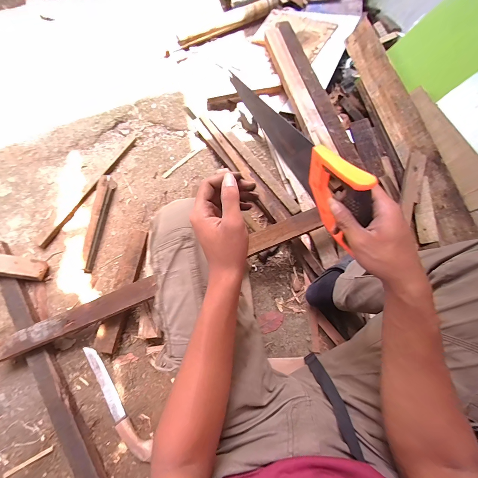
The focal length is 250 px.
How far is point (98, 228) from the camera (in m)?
0.864
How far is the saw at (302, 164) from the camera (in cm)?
41.1
